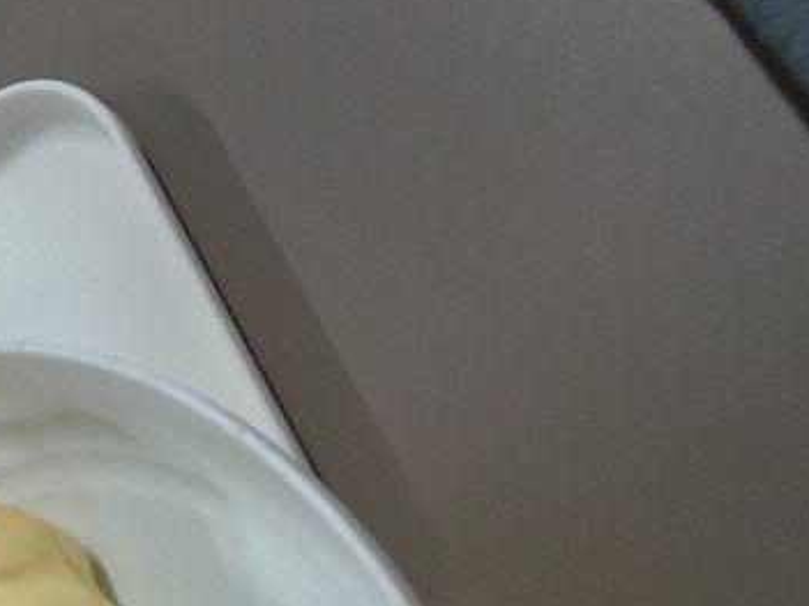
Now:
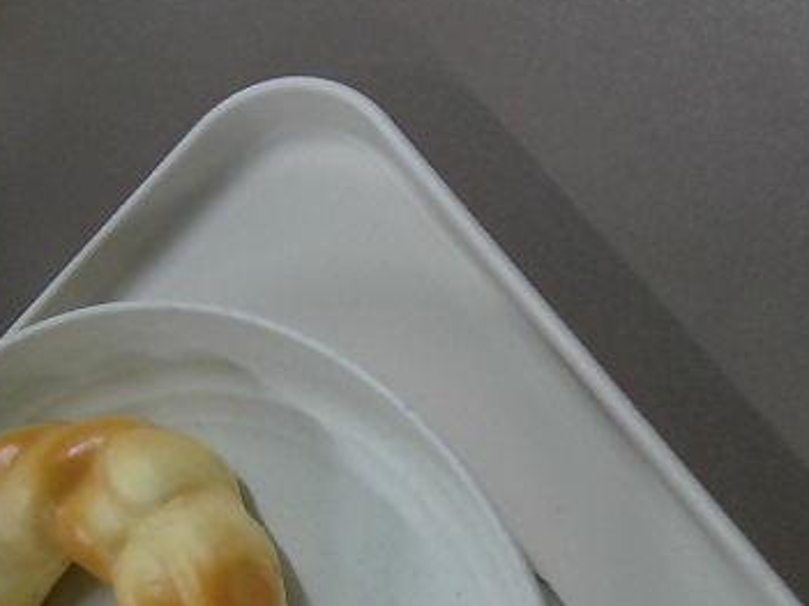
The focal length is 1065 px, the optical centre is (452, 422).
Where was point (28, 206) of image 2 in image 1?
out of view
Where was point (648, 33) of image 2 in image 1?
[328, 94]
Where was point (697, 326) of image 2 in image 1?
[330, 345]
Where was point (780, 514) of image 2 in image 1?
[365, 505]
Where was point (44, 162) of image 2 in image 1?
out of view
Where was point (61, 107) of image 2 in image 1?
out of view
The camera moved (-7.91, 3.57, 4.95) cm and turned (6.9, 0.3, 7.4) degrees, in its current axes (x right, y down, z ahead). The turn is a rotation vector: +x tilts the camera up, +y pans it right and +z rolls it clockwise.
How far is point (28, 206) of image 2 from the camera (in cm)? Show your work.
Match in image 1: out of view, so can't triangulate
Depth ≈ 27.6 cm
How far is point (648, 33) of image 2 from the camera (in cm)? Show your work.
Match in image 1: (328, 94)
Lens distortion: small
With the camera's turn undone = (328, 94) rotated by (-6.9, -0.3, -7.4) degrees = (294, 248)
Parallax in x = 294 − 648 = -354 px
Pixels from centre = 294 − 452 = -158 px
Depth = (focal length × move right − pixels from centre × move ahead) ÷ parallax = (1065 × (-7.91) − (-158) × 4.95) ÷ (-354) = (-8424.15 − (-782.1)) ÷ (-354) = -7642.05 ÷ (-354) = 21.6 cm
